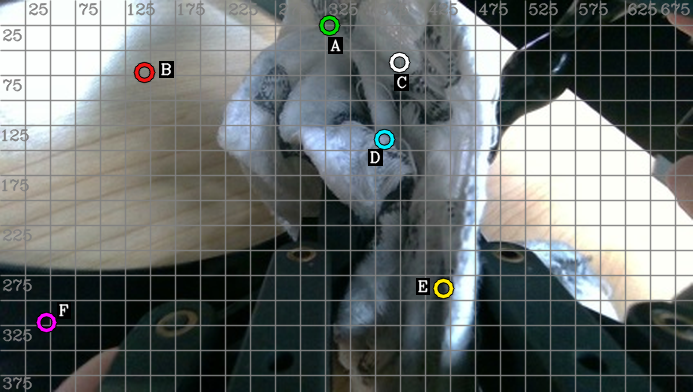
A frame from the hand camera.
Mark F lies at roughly 0.077 m from the camera.
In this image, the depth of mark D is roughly 0.085 m.
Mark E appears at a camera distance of 0.069 m.
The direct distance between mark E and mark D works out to 0.037 m.
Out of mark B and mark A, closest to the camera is mark A.
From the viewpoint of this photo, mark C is 0.089 m away.
